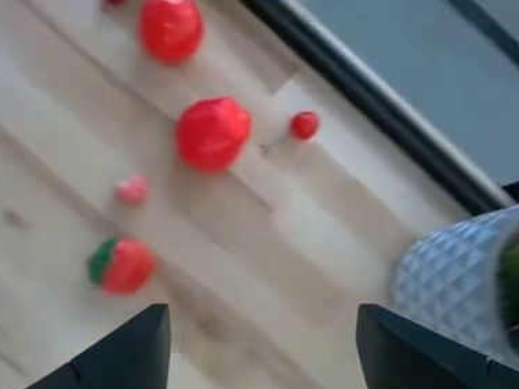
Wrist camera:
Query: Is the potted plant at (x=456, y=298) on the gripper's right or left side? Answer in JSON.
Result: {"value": "right"}
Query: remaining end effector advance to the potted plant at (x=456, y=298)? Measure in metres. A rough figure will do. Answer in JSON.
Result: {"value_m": 0.18}
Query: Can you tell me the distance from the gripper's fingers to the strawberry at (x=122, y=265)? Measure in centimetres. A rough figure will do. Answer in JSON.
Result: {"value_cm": 23}
